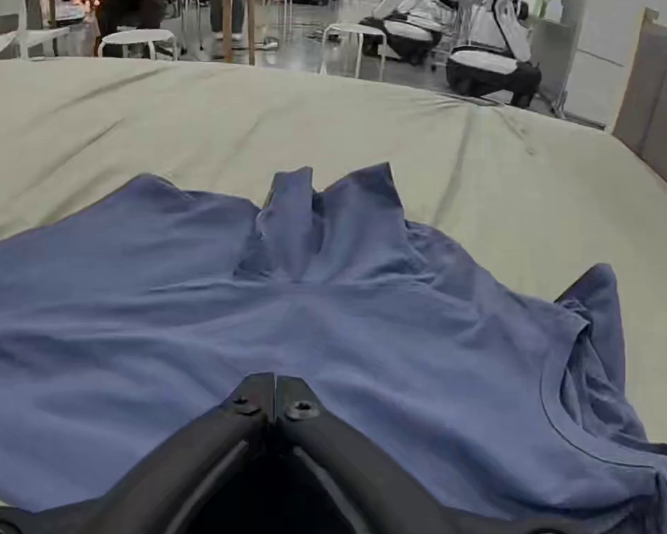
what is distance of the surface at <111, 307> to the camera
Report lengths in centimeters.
27.5
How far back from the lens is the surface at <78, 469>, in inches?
7.1
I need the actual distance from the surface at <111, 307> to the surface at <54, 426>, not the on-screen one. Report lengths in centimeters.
10.6
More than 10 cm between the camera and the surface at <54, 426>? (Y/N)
Y.
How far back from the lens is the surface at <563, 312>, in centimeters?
32.4
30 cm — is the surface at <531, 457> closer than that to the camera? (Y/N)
Y.
